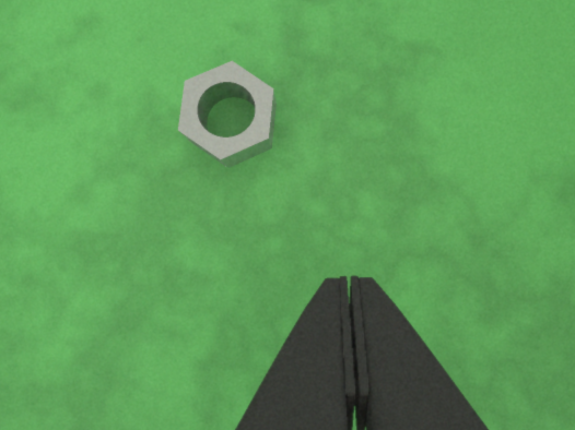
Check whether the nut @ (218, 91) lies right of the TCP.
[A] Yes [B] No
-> B
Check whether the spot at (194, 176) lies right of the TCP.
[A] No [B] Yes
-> A
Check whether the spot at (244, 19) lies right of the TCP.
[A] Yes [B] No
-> B
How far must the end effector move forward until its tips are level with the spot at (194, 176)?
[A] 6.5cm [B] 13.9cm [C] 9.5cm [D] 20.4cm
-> C
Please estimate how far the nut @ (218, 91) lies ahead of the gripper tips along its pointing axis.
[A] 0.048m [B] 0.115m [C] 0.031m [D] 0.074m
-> B
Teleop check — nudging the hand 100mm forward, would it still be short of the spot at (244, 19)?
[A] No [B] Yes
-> B
